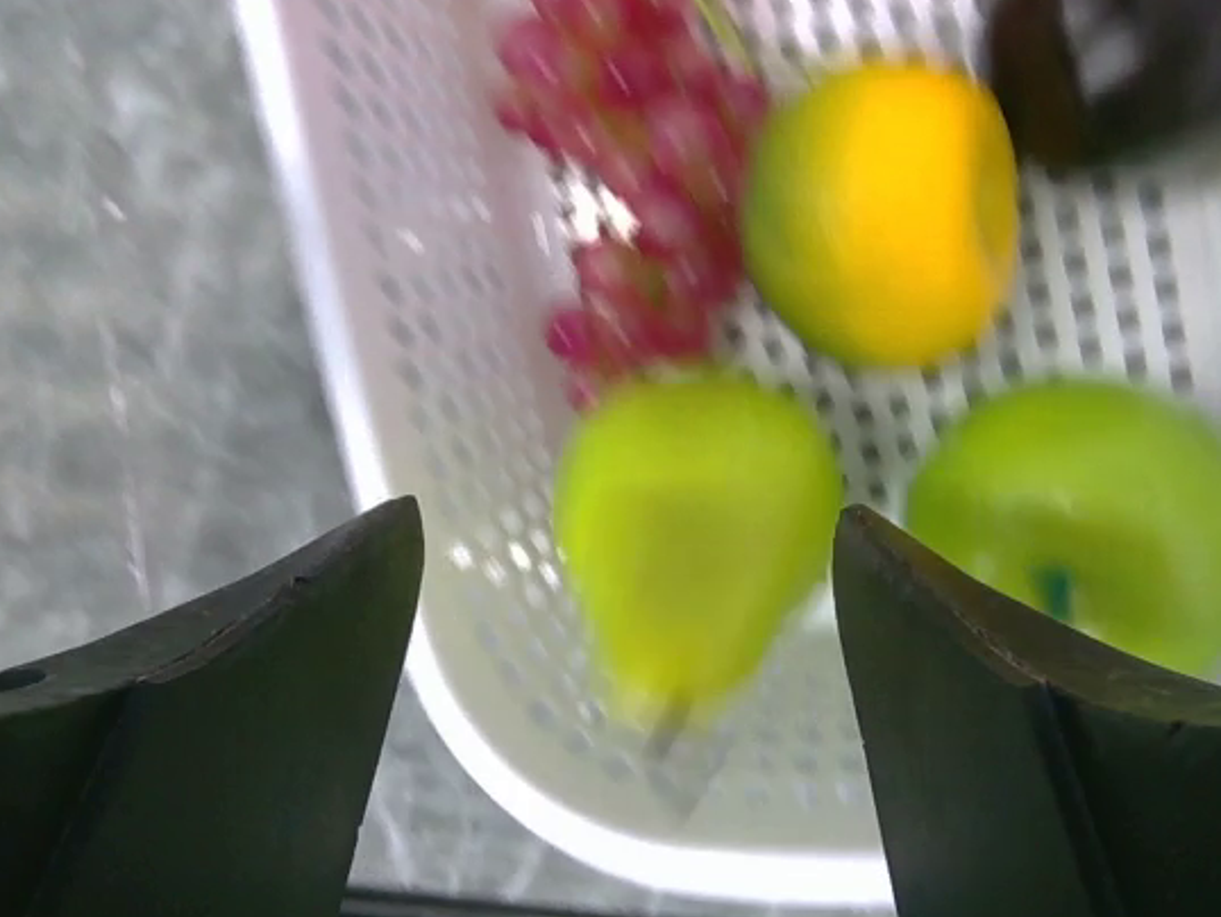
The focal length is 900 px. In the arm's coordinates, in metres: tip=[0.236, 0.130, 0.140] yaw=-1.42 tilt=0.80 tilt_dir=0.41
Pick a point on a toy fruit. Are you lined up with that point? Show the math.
Toy fruit: at (1085, 498)
Going straight down, the gripper lands at: (692, 471)
Gap right in the image ≈ 0.083 m
Gap up in the image ≈ -0.002 m
Image right, in the arm's axes = (cos(yaw), sin(yaw)) = (cos(-1.42), sin(-1.42)) = (0.150, -0.989)
Image up, in the arm's axes = (-sin(yaw), cos(yaw)) = (0.989, 0.150)
Move = gap right · image right + gap up · image up = 0.083 · (0.150, -0.989) + (-0.002) · (0.989, 0.150) = (0.010, -0.082) m
Goal = tip + move = (0.236, 0.130) + (0.010, -0.082) = (0.246, 0.048) m
Length of the move = √(0.010² + (-0.082)²) = 0.083 m
Lined up (within 0.02 m)? 0.083 ≥ 0.02, so no
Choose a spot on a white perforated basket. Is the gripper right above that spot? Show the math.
White perforated basket: at (1203, 282)
Going straight down, the gripper lands at: (692, 471)
Gap right in the image ≈ 0.123 m
Gap up in the image ≈ 0.044 m
Image right, in the arm's axes = (cos(yaw), sin(yaw)) = (cos(-1.42), sin(-1.42)) = (0.150, -0.989)
Image up, in the arm's axes = (-sin(yaw), cos(yaw)) = (0.989, 0.150)
Move = gap right · image right + gap up · image up = 0.123 · (0.150, -0.989) + 0.044 · (0.989, 0.150) = (0.062, -0.115) m
Goal = tip + move = (0.236, 0.130) + (0.062, -0.115) = (0.298, 0.015) m
Length of the move = √(0.062² + (-0.115)²) = 0.131 m
Lined up (within 0.02 m)? 0.131 ≥ 0.02, so no
